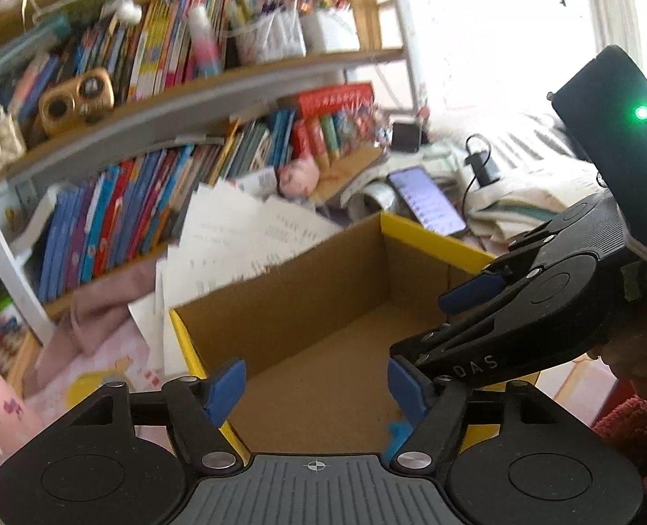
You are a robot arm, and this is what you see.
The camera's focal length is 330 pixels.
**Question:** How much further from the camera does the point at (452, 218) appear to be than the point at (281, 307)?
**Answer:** The depth gap between the point at (281, 307) and the farther point at (452, 218) is 18.4 cm.

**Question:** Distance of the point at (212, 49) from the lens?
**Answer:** In this image, the depth of the point at (212, 49) is roughly 50.8 cm.

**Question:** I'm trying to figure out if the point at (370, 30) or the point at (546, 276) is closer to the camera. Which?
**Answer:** Measured from the camera, the closer of the point at (370, 30) and the point at (546, 276) is the point at (546, 276).

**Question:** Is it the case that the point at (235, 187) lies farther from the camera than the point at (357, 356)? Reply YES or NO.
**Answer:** YES

